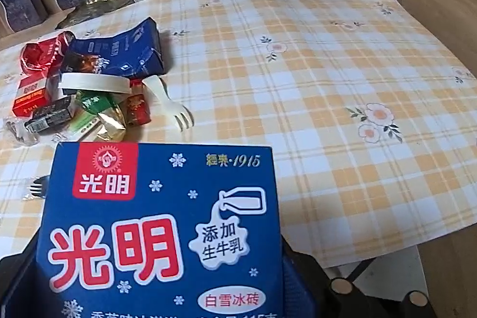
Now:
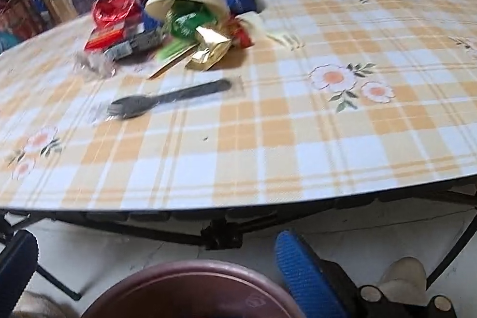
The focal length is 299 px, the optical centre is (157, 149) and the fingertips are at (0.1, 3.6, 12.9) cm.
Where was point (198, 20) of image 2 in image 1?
[101, 105]
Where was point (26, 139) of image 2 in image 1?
out of view
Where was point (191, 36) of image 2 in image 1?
[96, 115]
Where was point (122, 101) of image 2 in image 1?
[41, 181]
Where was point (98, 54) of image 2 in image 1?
[22, 124]
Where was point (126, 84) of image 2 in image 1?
[46, 156]
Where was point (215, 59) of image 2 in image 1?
[115, 141]
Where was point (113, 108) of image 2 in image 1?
[35, 187]
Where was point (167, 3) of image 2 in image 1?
[75, 89]
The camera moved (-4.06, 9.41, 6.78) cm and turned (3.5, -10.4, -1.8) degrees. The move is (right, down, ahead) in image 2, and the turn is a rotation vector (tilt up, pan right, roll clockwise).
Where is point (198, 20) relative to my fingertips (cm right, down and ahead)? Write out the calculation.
Match in image 1: (101, 105)
Lens distortion: too large to triangulate
Depth by eye ≈ 26.4 cm
Right of the camera ≈ 3.9 cm
Down from the camera ≈ -12.4 cm
Offset = (right, down, depth) − fingertips = (3.9, -12.4, 26.4) − (0.1, 3.6, 12.9) = (3.8, -16.0, 13.5) cm
Is that point where the fingertips would close? no
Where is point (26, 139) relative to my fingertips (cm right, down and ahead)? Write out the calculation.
Match in image 1: out of view, so can't triangulate
Depth by eye ≈ 29.1 cm
Right of the camera ≈ -13.7 cm
Down from the camera ≈ -1.0 cm
Offset = (right, down, depth) − fingertips = (-13.7, -1.0, 29.1) − (0.1, 3.6, 12.9) = (-13.8, -4.6, 16.2) cm
Is that point where the fingertips would close? no
